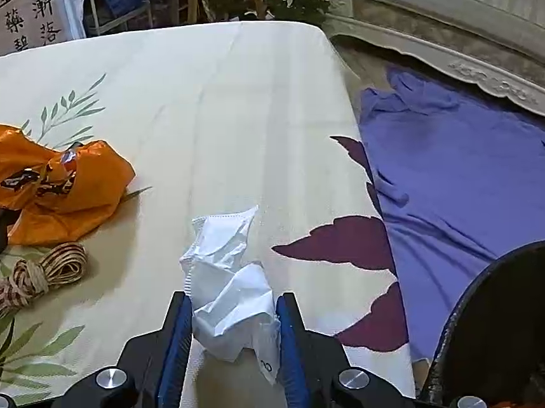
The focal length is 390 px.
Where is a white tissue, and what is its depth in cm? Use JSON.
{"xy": [232, 296], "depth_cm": 11.6}
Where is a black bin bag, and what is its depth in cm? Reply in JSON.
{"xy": [524, 308], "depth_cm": 23.5}
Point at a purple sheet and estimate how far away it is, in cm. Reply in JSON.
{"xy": [472, 179], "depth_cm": 101.6}
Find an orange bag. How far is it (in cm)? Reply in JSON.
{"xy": [66, 193], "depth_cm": 15.5}
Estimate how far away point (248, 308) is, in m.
0.113
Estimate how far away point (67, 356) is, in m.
0.131
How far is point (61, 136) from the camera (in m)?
0.232
